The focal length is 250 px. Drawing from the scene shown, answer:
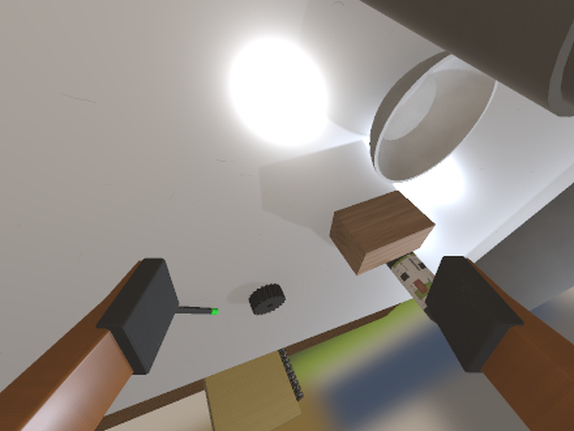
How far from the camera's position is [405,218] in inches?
10.38

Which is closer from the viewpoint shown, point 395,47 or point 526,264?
point 395,47

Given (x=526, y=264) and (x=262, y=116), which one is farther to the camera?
(x=526, y=264)

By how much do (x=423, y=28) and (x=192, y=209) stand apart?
0.544 feet

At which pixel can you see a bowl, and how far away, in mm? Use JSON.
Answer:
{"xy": [427, 116], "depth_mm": 217}

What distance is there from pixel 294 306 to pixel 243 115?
339 millimetres

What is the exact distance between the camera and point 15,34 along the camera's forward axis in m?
0.094

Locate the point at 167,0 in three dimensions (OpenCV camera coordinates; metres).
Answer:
(-0.050, -0.089, 0.104)

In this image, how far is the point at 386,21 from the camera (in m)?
0.149

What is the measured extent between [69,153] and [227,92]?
0.285ft

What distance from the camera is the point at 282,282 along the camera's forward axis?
0.338 m

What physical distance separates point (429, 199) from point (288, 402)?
6.880ft

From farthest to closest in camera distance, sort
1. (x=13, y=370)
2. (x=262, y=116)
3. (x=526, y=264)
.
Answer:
(x=526, y=264)
(x=13, y=370)
(x=262, y=116)

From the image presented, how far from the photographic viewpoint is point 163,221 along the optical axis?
184mm

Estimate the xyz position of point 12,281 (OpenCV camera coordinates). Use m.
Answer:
(-0.181, 0.043, 0.167)

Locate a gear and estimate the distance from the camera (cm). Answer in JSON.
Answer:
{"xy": [265, 298], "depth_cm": 31.1}

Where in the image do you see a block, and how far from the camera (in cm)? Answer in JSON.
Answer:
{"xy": [378, 230], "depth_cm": 25.3}

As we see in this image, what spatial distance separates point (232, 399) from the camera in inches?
71.22

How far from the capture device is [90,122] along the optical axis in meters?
0.123

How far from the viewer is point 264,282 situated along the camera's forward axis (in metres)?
0.316
